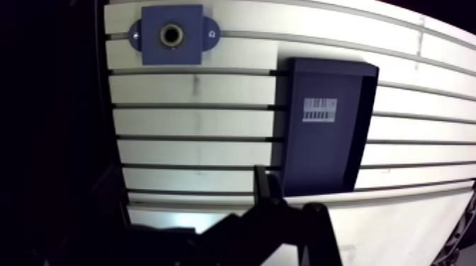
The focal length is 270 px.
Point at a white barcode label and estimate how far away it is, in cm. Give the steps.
Location: (319, 107)
Edges: (319, 98), (319, 122)
Span in pixels = 122 - 98 = 24 px
Actual span ≈ 3.5 cm
Depth = focal length · actual span / span in pixels = 270 · 3.5 / 24 = 39.4 cm
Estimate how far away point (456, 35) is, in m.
0.33
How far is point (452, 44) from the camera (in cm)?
33.6
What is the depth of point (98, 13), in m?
0.30
